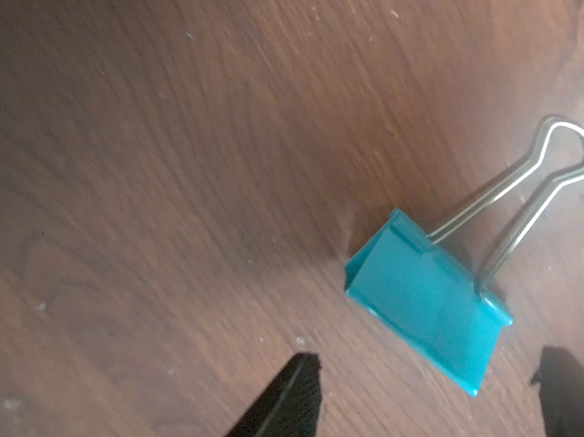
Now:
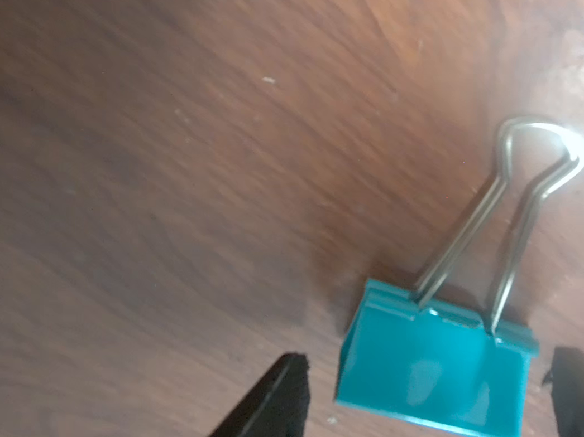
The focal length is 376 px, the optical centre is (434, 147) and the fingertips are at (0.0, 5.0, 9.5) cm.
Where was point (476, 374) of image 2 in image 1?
[457, 322]
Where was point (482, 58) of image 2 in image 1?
[552, 63]
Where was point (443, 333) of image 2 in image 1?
[441, 276]
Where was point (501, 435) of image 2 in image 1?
[464, 380]
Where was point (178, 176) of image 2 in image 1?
[286, 59]
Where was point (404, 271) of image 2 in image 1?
[425, 213]
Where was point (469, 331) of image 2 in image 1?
[462, 284]
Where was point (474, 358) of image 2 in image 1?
[459, 308]
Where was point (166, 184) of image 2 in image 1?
[272, 61]
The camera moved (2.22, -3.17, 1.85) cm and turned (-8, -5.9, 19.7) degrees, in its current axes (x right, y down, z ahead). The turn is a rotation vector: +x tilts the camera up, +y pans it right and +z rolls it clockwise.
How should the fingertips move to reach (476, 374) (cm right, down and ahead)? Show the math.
Match in image 1: (457, 322)
Lens distortion: small
Without the rotation = (457, 322) rotated by (8, 5.9, -19.7) degrees = (541, 242)
Shift in y = 242 - 374 = -132 px
Pixels from centre = 242 - 147 = 95 px
Depth = (focal length * move down - pixels from centre * move ahead) / shift = (376 * (-3.17) - 95 * 1.85) / (-132) = (-1191.92 - 175.75) / (-132) = -1367.67 / (-132) = 10.4 cm
Right of the camera ≈ 1.2 cm
Down from the camera ≈ 5.9 cm
Offset = (right, down, depth) - fingertips = (1.2, 5.9, 10.4) - (0.0, 5.0, 9.5) = (1.2, 0.9, 0.9) cm
Between the fingers? maybe
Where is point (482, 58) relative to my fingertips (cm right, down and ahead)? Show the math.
Match in image 1: (552, 63)
Lens distortion: small
Without the rotation = (552, 63) rotated by (8, 5.9, -19.7) degrees = (554, -43)
Shift in y = -43 - 58 = -101 px
Pixels from centre = -43 - 147 = -190 px
Depth = (focal length * move down - pixels from centre * move ahead) / shift = (376 * (-3.17) - (-190) * 1.85) / (-101) = (-1191.92 - (-351.5)) / (-101) = -840.42 / (-101) = 8.3 cm
Right of the camera = (x - centre x) * depth / focal length = (482 - 434) * 8.3 / 376 = 1.1 cm
Down from the camera = (y - centre y) * depth / focal length = (58 - 147) * 8.3 / 376 = -2.0 cm
Offset = (right, down, depth) - fingertips = (1.1, -2.0, 8.3) - (0.0, 5.0, 9.5) = (1.1, -7.0, -1.2) cm
Between the fingers? no
